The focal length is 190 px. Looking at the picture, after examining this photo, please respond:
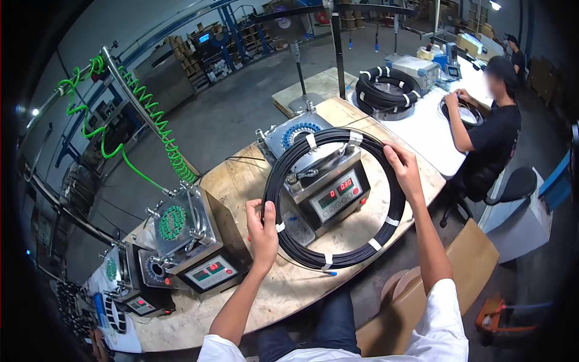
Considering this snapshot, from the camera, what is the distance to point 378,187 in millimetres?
647

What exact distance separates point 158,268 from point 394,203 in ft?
2.997

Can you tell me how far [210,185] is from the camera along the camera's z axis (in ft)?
2.695

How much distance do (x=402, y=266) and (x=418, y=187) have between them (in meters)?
1.086

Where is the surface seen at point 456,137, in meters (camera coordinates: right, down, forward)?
(0.739, -0.150, 0.647)

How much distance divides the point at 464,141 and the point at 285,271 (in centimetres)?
92.6

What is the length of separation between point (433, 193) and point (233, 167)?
881mm

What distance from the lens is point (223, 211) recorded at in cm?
71.1

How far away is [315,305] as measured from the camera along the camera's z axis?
0.905 m

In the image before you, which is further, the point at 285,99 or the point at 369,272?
the point at 285,99

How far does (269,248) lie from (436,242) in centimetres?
35.4

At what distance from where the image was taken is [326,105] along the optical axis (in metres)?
0.943

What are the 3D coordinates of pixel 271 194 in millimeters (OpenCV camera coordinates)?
(-60, 51, 357)

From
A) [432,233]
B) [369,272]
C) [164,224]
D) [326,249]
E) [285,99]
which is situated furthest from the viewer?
[285,99]

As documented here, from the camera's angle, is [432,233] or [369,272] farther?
[369,272]

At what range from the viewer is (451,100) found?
2.421 feet

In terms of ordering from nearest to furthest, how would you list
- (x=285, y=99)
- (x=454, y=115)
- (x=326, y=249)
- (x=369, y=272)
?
(x=326, y=249), (x=454, y=115), (x=369, y=272), (x=285, y=99)

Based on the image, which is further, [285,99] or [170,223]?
[285,99]

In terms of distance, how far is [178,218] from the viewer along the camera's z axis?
0.410m

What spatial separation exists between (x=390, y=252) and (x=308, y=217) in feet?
3.171

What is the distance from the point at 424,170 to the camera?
63.7 cm

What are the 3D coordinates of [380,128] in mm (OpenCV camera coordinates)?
(367, -186, 799)

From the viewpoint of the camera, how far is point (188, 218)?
41.6 cm
